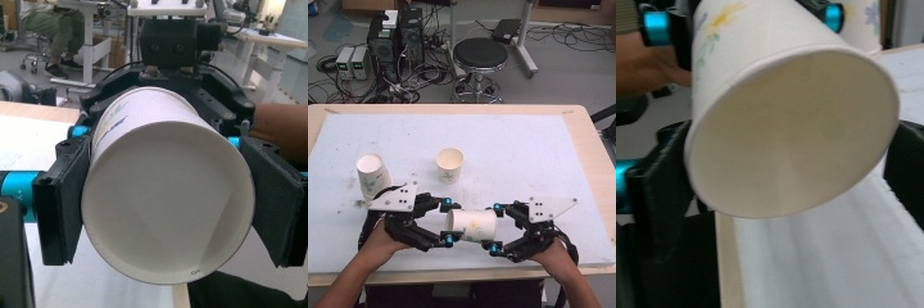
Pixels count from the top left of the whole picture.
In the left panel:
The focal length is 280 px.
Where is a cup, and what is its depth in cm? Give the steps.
Position in the image: (168, 192)
Edge pixels: (100, 253), (216, 132)
Span in the image = sqrt((216 - 100)^2 + (253 - 132)^2) = 168 px
True span ≈ 5.3 cm
Depth = focal length * true span / span in the image = 280 * 5.3 / 168 = 8.8 cm
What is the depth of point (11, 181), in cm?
8.5
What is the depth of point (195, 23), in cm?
19.3
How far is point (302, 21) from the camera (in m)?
4.47
